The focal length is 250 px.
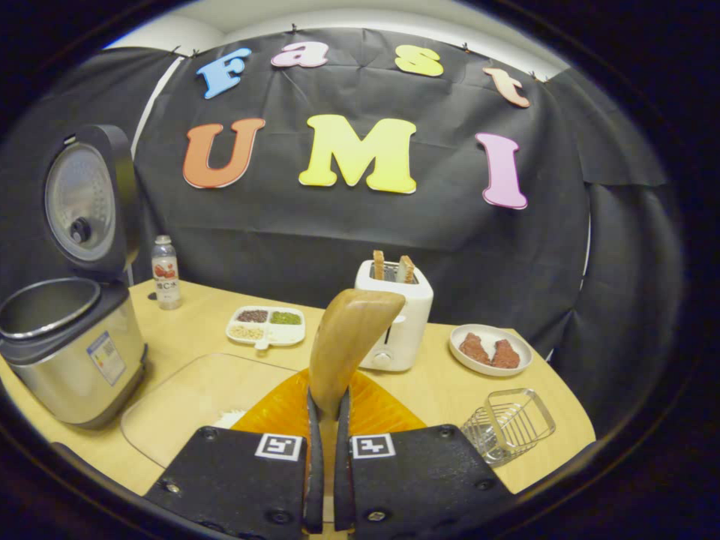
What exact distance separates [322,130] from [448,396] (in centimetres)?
82.9

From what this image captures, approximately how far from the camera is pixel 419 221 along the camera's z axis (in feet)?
2.215

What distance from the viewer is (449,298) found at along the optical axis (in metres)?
0.716

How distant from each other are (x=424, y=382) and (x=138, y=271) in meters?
1.102

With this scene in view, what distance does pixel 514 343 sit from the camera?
17.70 inches

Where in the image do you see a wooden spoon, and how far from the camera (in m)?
[353,337], 0.090 m

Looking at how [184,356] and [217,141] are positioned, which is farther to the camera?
[217,141]

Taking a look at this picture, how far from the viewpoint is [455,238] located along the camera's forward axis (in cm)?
67.8

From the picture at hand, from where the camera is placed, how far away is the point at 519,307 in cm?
71.3

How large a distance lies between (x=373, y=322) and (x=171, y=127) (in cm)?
108.7

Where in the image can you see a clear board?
[184,406]

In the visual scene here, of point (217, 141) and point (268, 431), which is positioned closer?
point (268, 431)

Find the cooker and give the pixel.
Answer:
[65, 353]

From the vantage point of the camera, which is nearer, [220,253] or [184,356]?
[184,356]

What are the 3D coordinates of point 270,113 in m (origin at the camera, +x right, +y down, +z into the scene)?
(-0.272, -0.607, 0.608)

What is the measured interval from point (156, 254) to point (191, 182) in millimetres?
404

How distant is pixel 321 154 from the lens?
0.651 meters

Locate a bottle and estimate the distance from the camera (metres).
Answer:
(164, 272), 0.410 metres

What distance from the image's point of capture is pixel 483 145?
0.617 meters

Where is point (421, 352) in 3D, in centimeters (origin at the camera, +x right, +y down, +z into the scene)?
(12.7, 18.3, 44.6)

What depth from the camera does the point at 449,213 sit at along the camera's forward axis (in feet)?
2.183

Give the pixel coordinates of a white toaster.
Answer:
(394, 316)

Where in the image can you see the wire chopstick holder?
(506,424)
